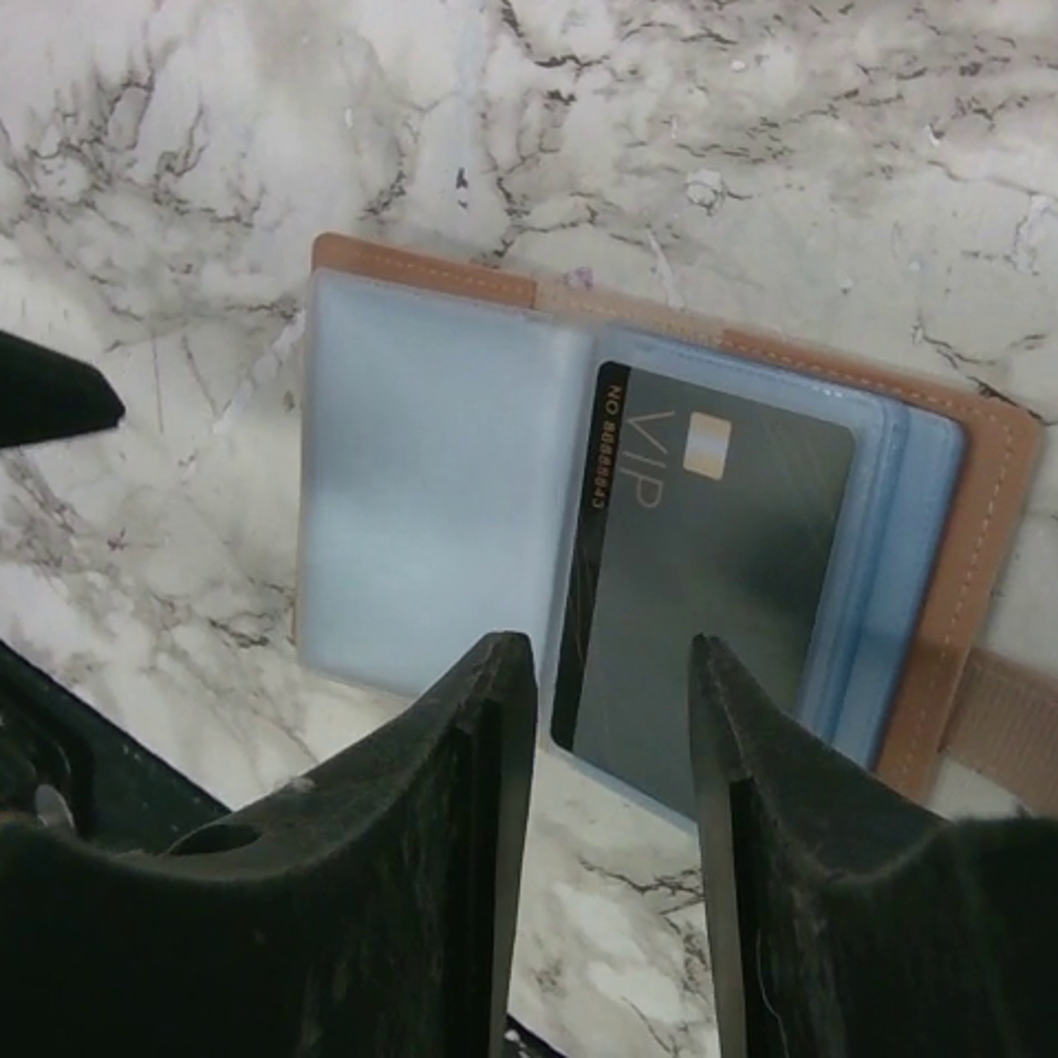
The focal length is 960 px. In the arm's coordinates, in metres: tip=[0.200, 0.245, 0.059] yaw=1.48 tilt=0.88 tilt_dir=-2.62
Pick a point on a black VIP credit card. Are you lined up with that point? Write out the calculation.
Black VIP credit card: at (717, 472)
Where the gripper would land if lowered straight down: (726, 606)
Error right in the picture ~ -0.001 m
Error up in the picture ~ 0.025 m
Picture right, in the arm's axes = (cos(yaw), sin(yaw)) = (cos(1.48), sin(1.48)) = (0.091, 0.996)
Picture up, in the arm's axes = (-sin(yaw), cos(yaw)) = (-0.996, 0.091)
Move = error right * picture right + error up * picture up = -0.001 * (0.091, 0.996) + 0.025 * (-0.996, 0.091) = (-0.025, 0.001) m
Target = tip + move = (0.200, 0.245) + (-0.025, 0.001) = (0.175, 0.246) m
Length of the move = sqrt((-0.025)**2 + 0.001**2) = 0.025 m
Lined up (within 0.02 m)? 0.025 >= 0.02, so no
